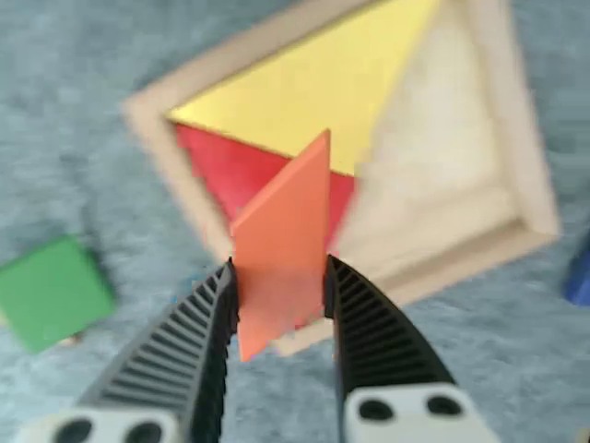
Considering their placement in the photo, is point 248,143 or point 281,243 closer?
point 281,243

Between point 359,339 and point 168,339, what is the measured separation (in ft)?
0.135

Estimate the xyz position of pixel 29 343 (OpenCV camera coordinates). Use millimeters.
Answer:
(-110, 55, 181)

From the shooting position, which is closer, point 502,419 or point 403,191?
point 403,191

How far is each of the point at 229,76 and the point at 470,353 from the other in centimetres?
15.8

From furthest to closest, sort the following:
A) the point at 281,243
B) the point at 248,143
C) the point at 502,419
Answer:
the point at 502,419 > the point at 248,143 > the point at 281,243

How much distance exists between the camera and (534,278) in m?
0.175

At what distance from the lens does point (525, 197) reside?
15.9 cm

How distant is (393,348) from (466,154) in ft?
0.296

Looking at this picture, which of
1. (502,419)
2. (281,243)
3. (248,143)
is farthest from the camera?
(502,419)

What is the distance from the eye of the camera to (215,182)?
5.94 inches

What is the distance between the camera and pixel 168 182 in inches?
6.24

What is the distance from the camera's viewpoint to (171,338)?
0.293 ft

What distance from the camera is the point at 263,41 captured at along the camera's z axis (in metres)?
0.133

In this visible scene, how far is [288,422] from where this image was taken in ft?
0.683

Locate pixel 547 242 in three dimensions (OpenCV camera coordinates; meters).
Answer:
(0.100, 0.010, 0.160)

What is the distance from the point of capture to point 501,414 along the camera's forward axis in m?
0.210

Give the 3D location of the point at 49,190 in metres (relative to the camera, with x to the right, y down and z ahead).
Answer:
(-0.090, -0.010, 0.161)

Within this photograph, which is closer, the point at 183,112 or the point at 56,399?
the point at 183,112

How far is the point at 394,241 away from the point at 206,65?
0.095 m

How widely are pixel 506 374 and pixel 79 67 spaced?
0.220m

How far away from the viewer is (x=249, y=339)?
0.407ft

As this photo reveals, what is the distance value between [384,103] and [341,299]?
7.1cm
